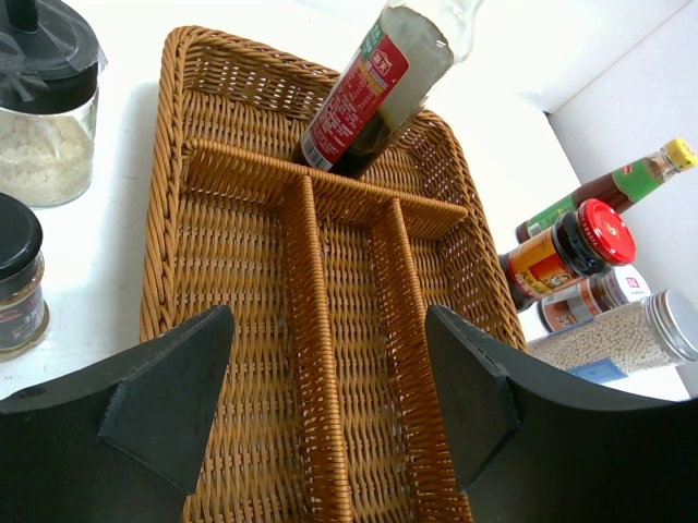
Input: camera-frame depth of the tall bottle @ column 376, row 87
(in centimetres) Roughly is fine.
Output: The tall bottle @ column 376, row 87 sits about 29 cm away.
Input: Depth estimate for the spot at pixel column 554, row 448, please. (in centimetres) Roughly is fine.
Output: Looks like 6 cm.
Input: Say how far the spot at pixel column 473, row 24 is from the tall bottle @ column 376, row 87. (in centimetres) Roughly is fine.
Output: My estimate is 8 cm.
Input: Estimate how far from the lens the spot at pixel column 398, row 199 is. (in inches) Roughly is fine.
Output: I'd estimate 14 in.
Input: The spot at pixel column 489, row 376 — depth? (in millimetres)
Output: 86 mm, roughly.
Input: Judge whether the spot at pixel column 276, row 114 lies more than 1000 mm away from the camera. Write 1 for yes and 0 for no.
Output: 0
